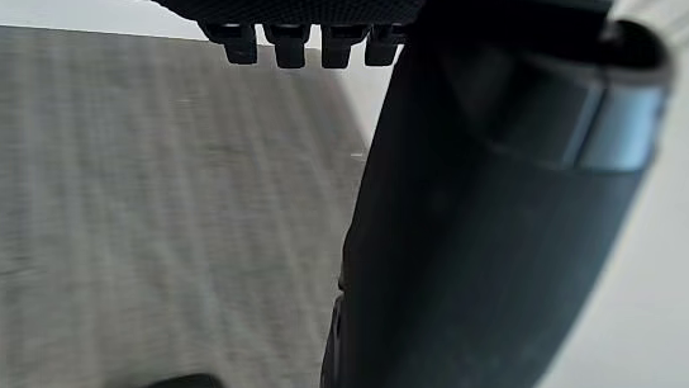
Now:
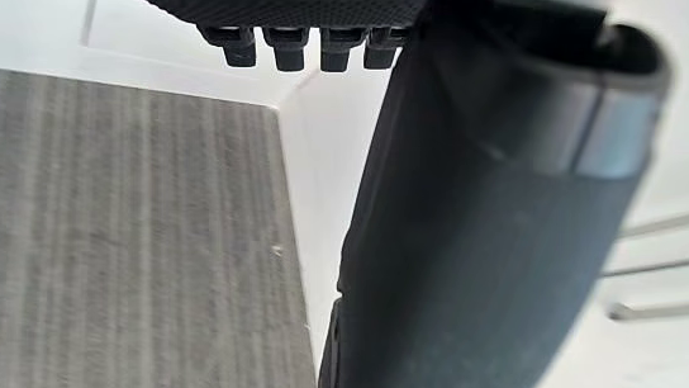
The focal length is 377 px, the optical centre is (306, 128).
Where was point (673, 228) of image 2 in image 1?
[661, 2]
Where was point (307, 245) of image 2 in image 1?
hidden
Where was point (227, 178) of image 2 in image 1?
[306, 105]
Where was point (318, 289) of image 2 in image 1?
hidden
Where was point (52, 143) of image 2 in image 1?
[178, 87]
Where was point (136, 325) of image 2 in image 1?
[268, 207]
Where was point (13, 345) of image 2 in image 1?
[190, 221]
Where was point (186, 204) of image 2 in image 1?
[281, 125]
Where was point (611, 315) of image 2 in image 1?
hidden
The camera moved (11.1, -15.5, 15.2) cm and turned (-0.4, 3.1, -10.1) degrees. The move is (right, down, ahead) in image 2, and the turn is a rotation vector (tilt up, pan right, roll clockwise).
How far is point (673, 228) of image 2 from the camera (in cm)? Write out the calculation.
Same point in image 1: (661, 2)
Lens distortion: small
Without the rotation = (661, 2) rotated by (0.4, -3.1, 10.1) degrees = (641, 65)
Shift in y = 65 - 228 = -163 px
Pixels from centre = 65 - 128 = -63 px
Depth = (focal length * move down - pixels from centre * move ahead) / shift = (377 * (-15.5) - (-63) * 15.2) / (-163) = (-5843.5 - (-957.6)) / (-163) = -4885.9 / (-163) = 30.0 cm
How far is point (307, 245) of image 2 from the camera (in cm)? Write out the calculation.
Same point in image 1: hidden, so can't triangulate
Depth by eye ~ 70.5 cm
